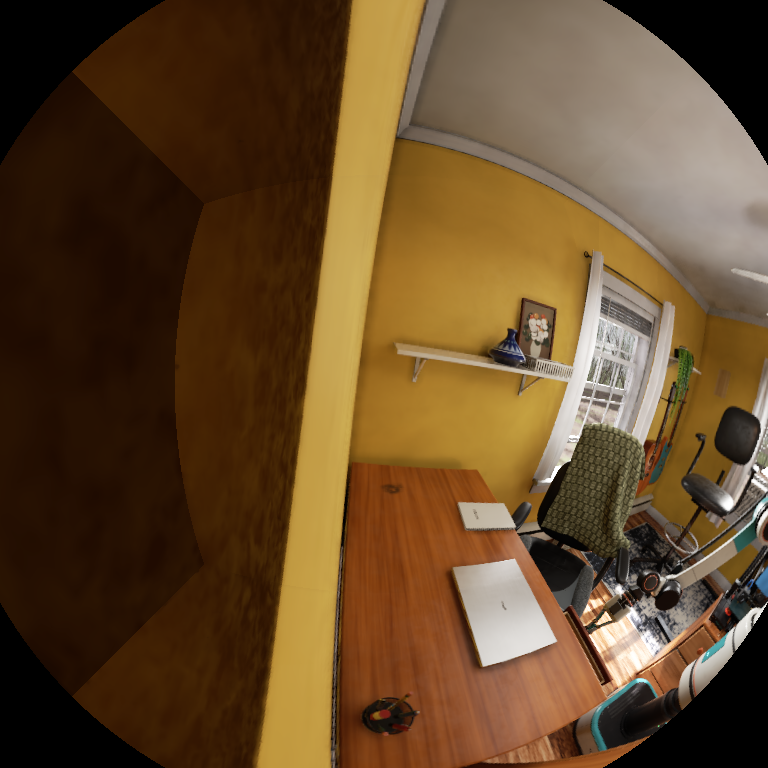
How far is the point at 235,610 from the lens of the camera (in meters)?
0.20

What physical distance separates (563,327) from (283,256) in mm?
1379

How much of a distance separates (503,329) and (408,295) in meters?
0.48

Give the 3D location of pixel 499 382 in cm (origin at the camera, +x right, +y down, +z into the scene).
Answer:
(56.6, -0.7, 122.2)

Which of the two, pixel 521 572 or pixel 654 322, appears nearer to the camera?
pixel 521 572

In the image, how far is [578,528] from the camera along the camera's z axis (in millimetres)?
942

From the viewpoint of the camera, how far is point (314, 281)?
536 millimetres

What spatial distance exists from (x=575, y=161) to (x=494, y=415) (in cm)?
137.0

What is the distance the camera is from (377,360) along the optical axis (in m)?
1.16

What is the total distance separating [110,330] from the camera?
0.08 meters

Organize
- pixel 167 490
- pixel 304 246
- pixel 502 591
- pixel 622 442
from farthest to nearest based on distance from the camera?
pixel 622 442, pixel 502 591, pixel 304 246, pixel 167 490

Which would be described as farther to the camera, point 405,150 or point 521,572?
point 405,150

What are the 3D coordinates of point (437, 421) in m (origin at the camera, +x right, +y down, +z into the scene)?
(0.258, 0.181, 1.258)

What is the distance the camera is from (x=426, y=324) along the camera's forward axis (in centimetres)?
112.5

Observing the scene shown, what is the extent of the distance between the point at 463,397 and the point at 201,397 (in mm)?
1179

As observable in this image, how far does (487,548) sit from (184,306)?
3.182ft

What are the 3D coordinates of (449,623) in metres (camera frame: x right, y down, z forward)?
(0.164, 0.598, 0.461)

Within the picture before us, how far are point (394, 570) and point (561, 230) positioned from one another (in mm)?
1652

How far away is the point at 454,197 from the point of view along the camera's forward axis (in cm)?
96.3

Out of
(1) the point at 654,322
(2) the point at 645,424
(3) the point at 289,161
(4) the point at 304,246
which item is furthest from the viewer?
(2) the point at 645,424

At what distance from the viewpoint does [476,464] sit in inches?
53.10

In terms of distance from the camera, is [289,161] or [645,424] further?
[645,424]

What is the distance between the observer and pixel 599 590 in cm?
101.0
